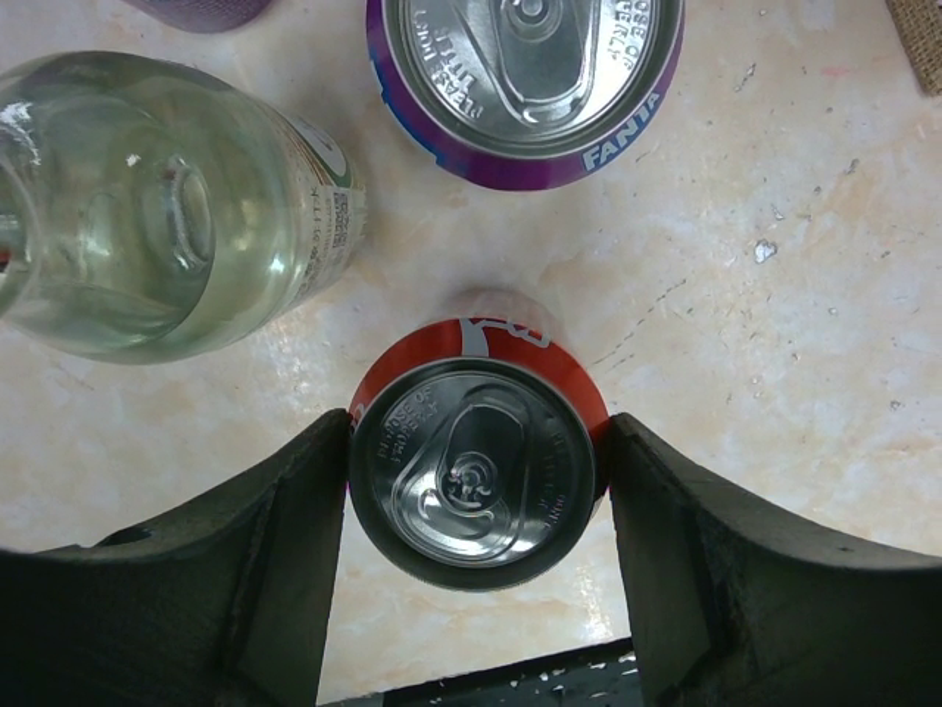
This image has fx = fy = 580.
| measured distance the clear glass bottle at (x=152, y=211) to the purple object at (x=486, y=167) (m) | 0.062 |
